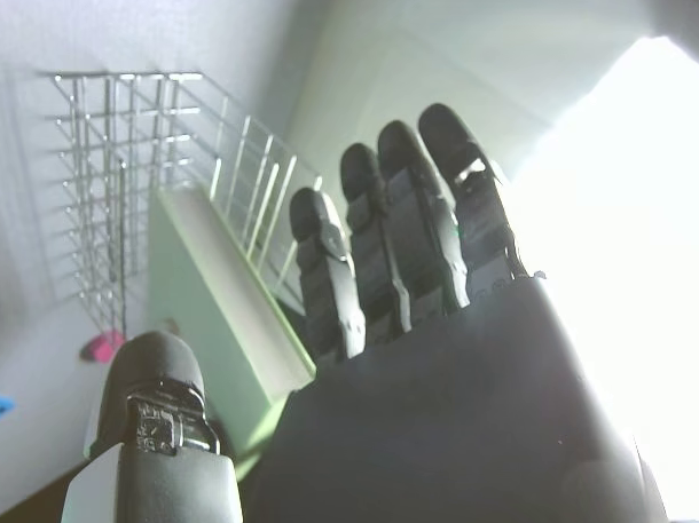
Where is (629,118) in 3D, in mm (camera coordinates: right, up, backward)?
(255, 131, -322)

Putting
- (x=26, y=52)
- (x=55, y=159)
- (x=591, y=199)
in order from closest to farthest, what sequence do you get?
1. (x=26, y=52)
2. (x=55, y=159)
3. (x=591, y=199)

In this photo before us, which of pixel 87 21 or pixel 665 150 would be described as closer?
pixel 87 21

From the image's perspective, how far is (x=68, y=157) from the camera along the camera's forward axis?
0.286 m

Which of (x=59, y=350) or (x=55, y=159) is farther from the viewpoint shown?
(x=59, y=350)

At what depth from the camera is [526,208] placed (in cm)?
38.9

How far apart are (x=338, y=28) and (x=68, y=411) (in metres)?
0.567

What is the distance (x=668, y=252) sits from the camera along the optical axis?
1.123 ft

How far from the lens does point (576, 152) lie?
0.350 m

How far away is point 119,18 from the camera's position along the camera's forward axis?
0.254 meters

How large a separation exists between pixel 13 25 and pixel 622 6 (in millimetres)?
438

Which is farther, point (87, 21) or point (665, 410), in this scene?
point (665, 410)

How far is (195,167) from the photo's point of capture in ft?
1.226

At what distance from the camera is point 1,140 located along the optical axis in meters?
0.249

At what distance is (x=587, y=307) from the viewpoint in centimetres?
39.8

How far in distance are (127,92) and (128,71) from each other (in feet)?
0.049

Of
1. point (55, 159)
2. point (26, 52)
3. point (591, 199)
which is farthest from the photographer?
point (591, 199)

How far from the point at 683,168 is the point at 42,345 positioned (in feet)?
2.069

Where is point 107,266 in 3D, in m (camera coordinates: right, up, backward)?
(-0.225, -0.005, -0.364)

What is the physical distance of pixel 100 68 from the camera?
10.41 inches

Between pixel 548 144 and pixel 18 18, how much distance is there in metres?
0.409

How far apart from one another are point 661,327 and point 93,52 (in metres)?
0.557

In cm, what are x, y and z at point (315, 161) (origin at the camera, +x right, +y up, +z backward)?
(-4.2, 12.5, -47.6)
